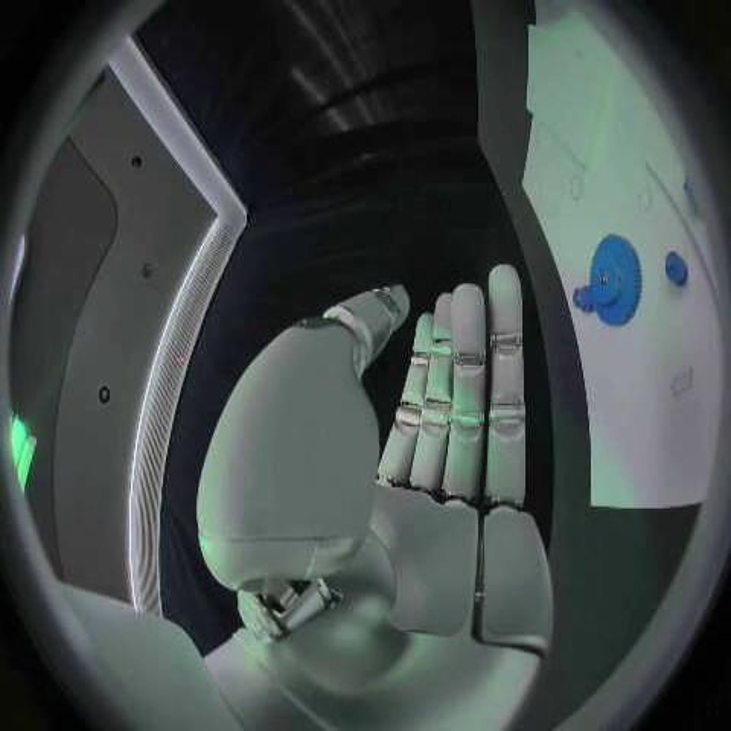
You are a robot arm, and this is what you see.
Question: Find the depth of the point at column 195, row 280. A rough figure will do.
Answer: Maybe 95 cm.

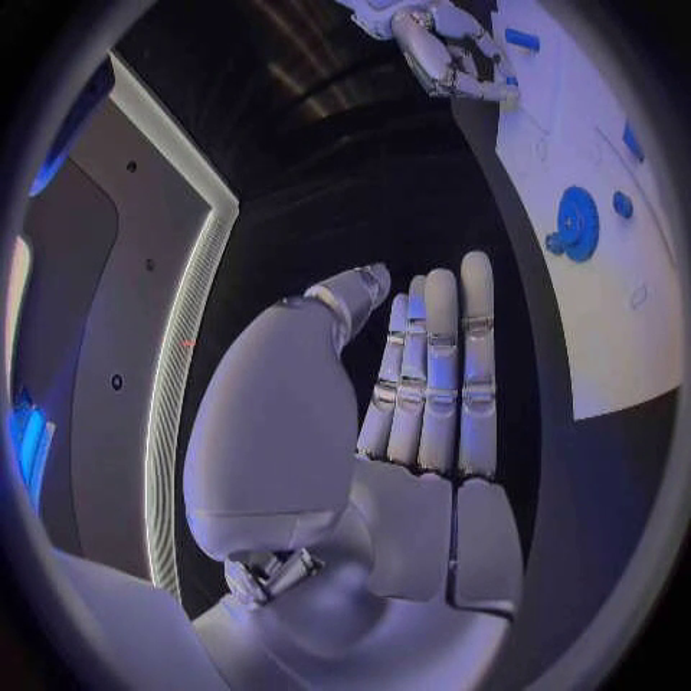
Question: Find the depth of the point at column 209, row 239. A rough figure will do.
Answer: Maybe 107 cm.

